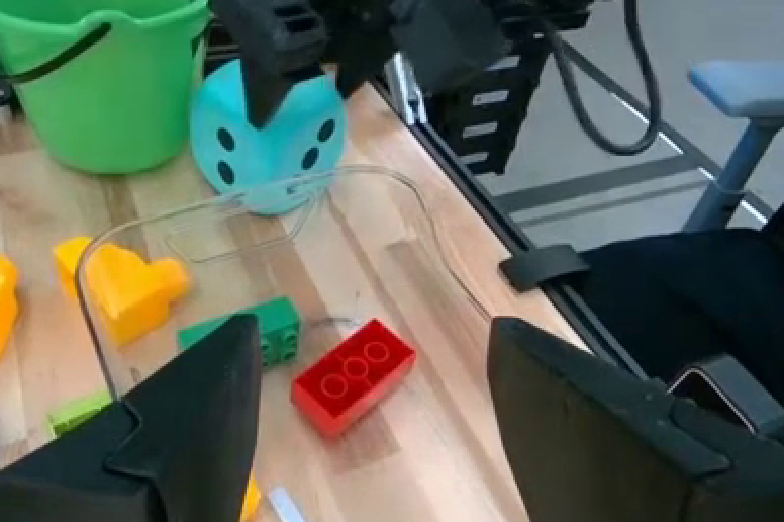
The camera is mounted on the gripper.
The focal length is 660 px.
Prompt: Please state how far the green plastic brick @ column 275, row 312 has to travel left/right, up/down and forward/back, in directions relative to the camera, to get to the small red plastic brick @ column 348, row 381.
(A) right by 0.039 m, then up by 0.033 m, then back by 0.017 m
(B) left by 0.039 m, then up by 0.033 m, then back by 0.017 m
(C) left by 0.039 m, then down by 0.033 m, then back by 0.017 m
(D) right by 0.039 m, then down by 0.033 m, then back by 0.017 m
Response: D

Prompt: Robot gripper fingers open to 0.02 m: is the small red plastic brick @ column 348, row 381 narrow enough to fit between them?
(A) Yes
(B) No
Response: B

